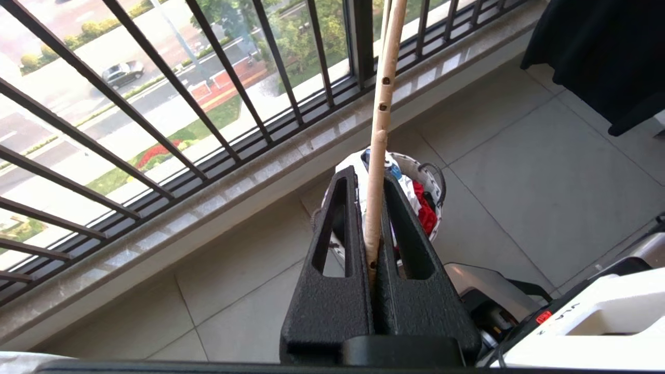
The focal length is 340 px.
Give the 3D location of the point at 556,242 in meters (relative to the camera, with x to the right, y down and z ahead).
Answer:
(0.815, 0.197, 1.242)

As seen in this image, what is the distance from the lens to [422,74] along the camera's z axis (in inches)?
49.70

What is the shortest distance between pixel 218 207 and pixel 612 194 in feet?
4.770

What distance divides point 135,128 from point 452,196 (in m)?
1.096

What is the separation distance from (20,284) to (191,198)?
567 mm

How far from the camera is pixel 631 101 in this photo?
0.760 metres

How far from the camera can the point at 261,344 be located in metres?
1.227

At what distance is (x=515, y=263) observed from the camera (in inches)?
48.43

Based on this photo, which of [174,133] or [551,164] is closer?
[174,133]

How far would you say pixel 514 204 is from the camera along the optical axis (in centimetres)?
130.3

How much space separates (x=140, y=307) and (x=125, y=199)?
0.490 m

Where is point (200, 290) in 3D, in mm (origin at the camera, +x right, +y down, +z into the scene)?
(-521, 393, 1318)

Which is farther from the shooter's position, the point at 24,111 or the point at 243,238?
the point at 243,238

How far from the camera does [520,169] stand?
4.422ft

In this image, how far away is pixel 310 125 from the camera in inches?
46.94

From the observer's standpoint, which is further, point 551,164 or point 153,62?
point 551,164

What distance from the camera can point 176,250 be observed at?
4.073 feet
